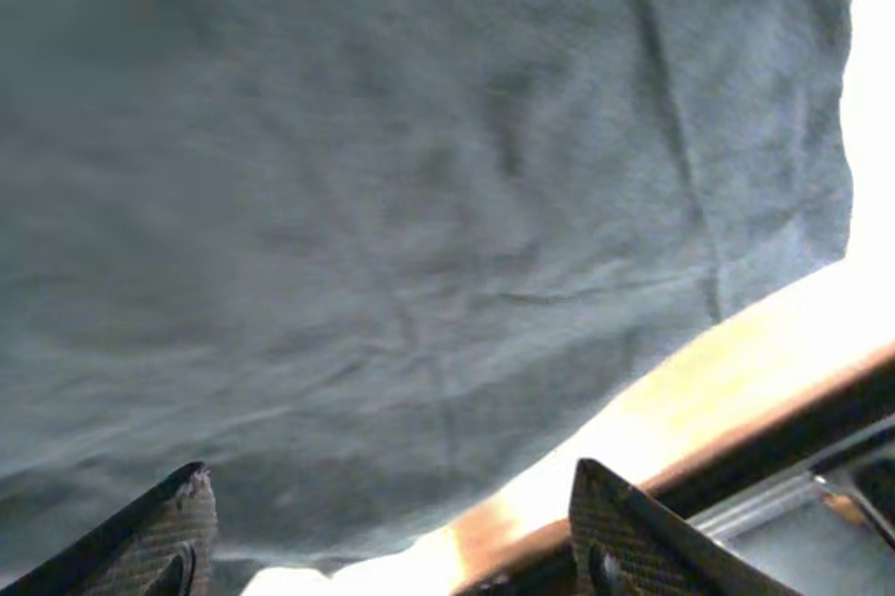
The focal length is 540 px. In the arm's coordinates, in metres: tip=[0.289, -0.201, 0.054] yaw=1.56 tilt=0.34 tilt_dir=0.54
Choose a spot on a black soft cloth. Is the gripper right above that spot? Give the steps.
Black soft cloth: pixel (297, 242)
Spot straight below the gripper: (349, 262)
Offset right in the picture ~ -0.013 m
Offset up in the picture ~ 0.008 m
Picture right, in the arm's axes = (cos(yaw), sin(yaw)) = (cos(1.56), sin(1.56)) = (0.011, 1.000)
Picture up, in the arm's axes = (-sin(yaw), cos(yaw)) = (-1.000, 0.011)
Move = offset right * picture right + offset up * picture up = -0.013 * (0.011, 1.000) + 0.008 * (-1.000, 0.011) = (-0.008, -0.013) m
Target = tip + move = (0.289, -0.201) + (-0.008, -0.013) = (0.281, -0.214) m
Length of the move = sqrt((-0.008)**2 + (-0.013)**2) = 0.015 m
Lined up (within 0.02 m)? 0.015 < 0.02, so yes
